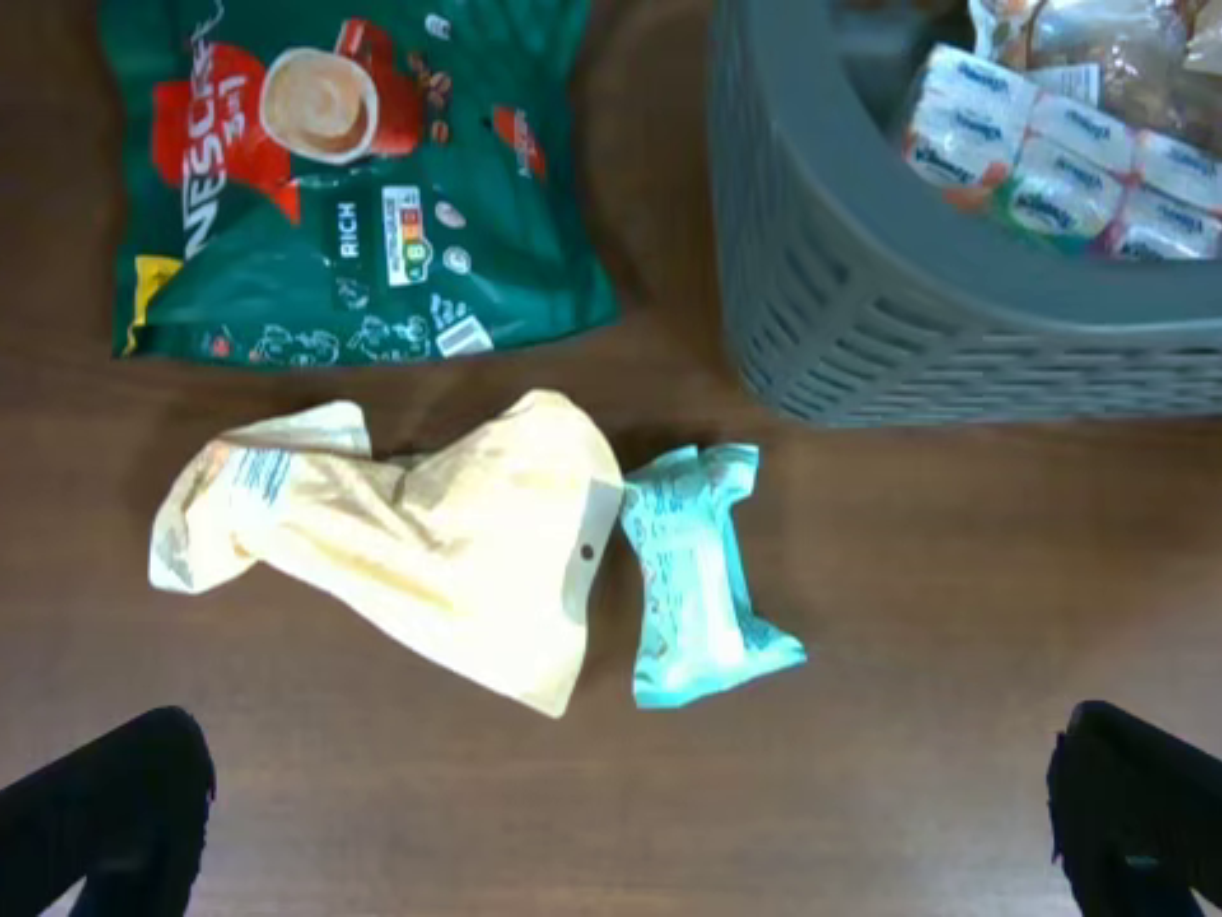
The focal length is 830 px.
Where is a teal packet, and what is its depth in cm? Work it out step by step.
Position in the image: (711, 645)
Edges: (668, 453), (723, 689)
Span in the image = sqrt((723 - 668)^2 + (689 - 453)^2) = 242 px
Physical span: about 11.4 cm
Distance from the camera = focal length * physical span / span in the image = 830 * 11.4 / 242 = 39.1 cm
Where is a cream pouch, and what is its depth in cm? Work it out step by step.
Position in the image: (449, 538)
Edges: (210, 443), (597, 569)
Span in the image = sqrt((597 - 210)^2 + (569 - 443)^2) = 407 px
Physical span: about 18.5 cm
Distance from the camera = focal length * physical span / span in the image = 830 * 18.5 / 407 = 37.7 cm
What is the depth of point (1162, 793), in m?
0.076
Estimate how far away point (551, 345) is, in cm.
43.9
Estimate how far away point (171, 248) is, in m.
0.387
